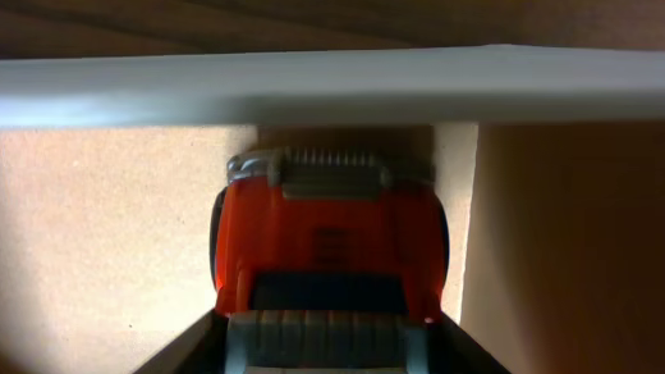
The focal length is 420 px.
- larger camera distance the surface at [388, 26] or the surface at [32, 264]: the surface at [32, 264]
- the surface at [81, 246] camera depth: 14.1cm
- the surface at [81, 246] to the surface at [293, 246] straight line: 9.7cm
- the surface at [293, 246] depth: 8.5cm
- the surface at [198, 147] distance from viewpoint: 13.0cm
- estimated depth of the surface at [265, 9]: 11.5cm
